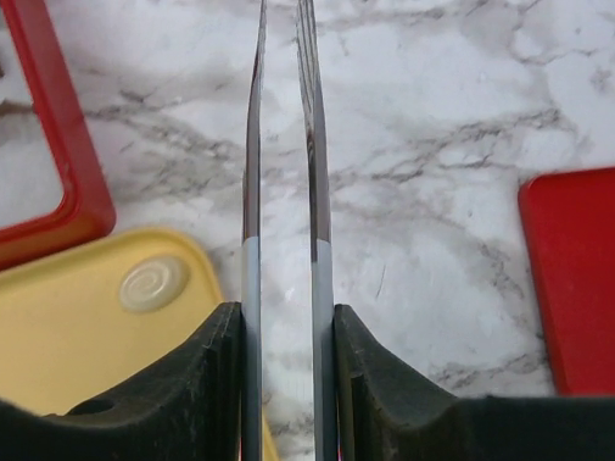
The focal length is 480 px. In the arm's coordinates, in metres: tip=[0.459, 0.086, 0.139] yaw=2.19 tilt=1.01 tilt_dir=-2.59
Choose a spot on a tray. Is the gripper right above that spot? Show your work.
Tray: at (4, 333)
Going straight down, the gripper lands at: (277, 318)
Gap right in the picture ≈ -0.144 m
Gap up in the picture ≈ -0.006 m
Picture right, in the arm's axes = (cos(yaw), sin(yaw)) = (cos(2.19), sin(2.19)) = (-0.580, 0.814)
Picture up, in the arm's axes = (-sin(yaw), cos(yaw)) = (-0.814, -0.580)
Move = gap right × picture right + gap up × picture up = -0.144 × (-0.580, 0.814) + (-0.006) × (-0.814, -0.580) = (0.088, -0.114) m
Goal = tip + move = (0.459, 0.086) + (0.088, -0.114) = (0.547, -0.028) m
Length of the move = √(0.088² + (-0.114)²) = 0.144 m
Lined up (within 0.02 m)? 0.144 ≥ 0.02, so no
